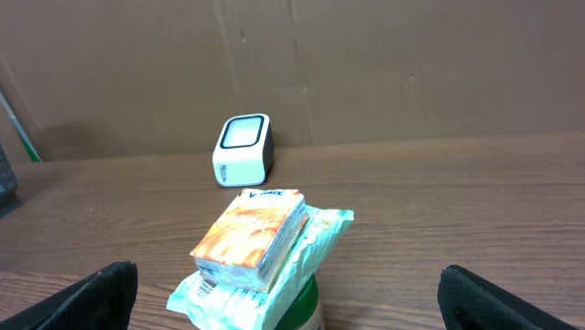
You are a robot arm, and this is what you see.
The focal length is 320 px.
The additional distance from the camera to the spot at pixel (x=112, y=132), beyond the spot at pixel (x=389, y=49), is 10.3 inches.
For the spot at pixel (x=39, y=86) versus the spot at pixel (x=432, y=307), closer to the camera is the spot at pixel (x=432, y=307).
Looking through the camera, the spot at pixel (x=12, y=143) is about 36.2 inches away.
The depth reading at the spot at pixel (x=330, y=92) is 23.3 inches.
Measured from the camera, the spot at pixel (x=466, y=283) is 3.2 inches away.
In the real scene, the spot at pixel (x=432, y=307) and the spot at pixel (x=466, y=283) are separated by 9.1 inches, point to point.
